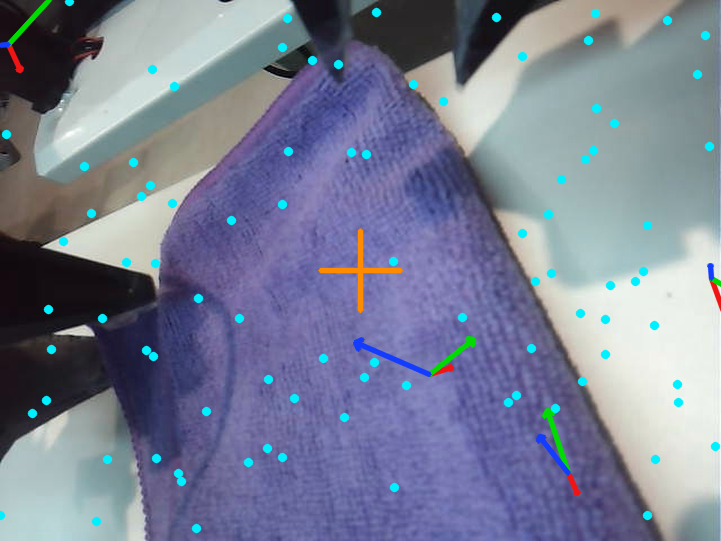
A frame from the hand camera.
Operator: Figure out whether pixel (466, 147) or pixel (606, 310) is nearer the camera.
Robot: Pixel (606, 310)
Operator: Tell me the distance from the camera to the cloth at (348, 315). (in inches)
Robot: 5.6 in
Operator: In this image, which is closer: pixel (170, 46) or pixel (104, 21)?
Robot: Pixel (170, 46)
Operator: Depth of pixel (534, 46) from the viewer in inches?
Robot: 5.2 in
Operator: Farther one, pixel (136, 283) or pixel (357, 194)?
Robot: Pixel (136, 283)
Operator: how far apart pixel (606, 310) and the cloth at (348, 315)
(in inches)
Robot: 2.6 in
